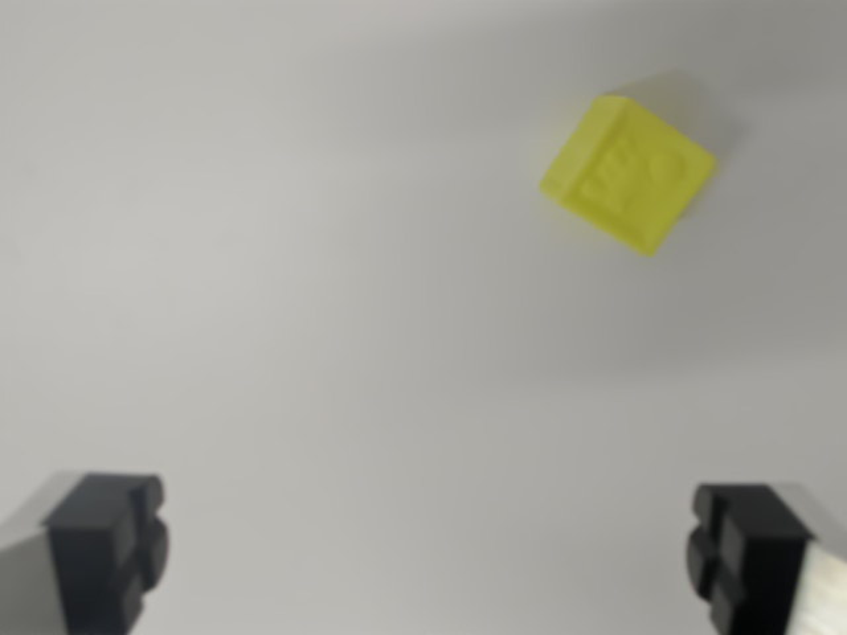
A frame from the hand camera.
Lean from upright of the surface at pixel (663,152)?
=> 87 degrees
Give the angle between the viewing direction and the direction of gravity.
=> 18 degrees
